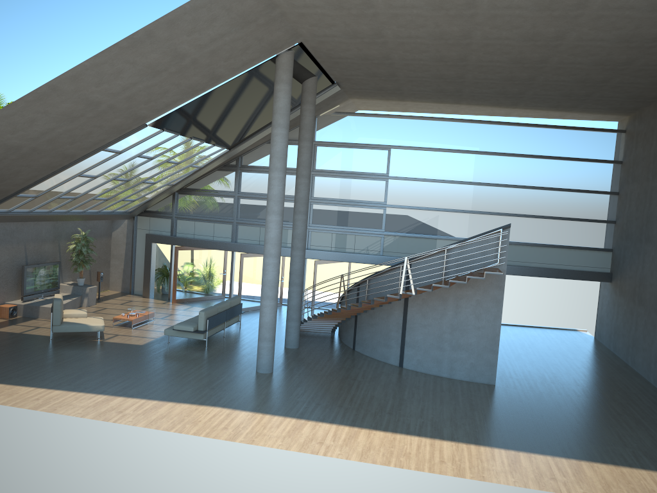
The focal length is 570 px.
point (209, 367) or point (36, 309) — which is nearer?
point (209, 367)

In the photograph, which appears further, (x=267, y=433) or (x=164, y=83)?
(x=164, y=83)

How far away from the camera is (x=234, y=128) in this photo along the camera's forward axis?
51.2 feet

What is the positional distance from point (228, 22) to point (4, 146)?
193 inches

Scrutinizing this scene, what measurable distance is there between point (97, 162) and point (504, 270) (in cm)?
979

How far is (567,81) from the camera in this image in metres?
13.7

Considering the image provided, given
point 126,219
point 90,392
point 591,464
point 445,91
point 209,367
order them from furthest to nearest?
point 126,219, point 445,91, point 209,367, point 90,392, point 591,464

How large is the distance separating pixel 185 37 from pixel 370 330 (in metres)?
8.19

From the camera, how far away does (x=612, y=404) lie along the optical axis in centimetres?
1200

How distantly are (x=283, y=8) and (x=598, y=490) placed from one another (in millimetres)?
9106

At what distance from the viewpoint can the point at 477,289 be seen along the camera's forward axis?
12753 millimetres

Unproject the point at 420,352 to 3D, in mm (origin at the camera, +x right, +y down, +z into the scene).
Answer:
(2161, 2493, 13357)

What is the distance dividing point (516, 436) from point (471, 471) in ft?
6.08

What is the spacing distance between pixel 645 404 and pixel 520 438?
14.0 ft

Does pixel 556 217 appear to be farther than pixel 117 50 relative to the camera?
Yes

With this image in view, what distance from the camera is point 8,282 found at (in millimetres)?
16170

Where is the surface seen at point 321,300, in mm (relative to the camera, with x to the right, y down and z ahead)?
(-220, 1749, 18573)

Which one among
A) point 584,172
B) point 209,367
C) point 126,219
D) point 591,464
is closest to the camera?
point 591,464

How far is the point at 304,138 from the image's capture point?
14.3 meters

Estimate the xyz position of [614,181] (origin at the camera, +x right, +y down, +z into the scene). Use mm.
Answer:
(8953, -2020, 17822)

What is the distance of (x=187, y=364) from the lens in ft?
41.6

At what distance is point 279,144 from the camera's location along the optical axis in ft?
39.6

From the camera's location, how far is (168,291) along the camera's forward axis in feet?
67.8
